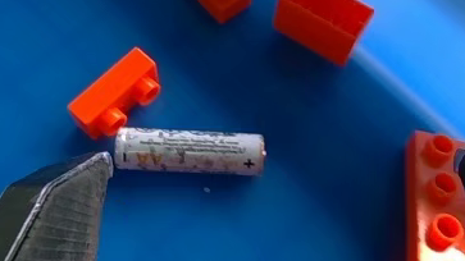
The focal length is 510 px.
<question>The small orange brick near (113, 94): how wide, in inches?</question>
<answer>0.6 inches</answer>
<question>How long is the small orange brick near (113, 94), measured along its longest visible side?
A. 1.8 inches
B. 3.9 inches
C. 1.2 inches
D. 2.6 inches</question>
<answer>C. 1.2 inches</answer>
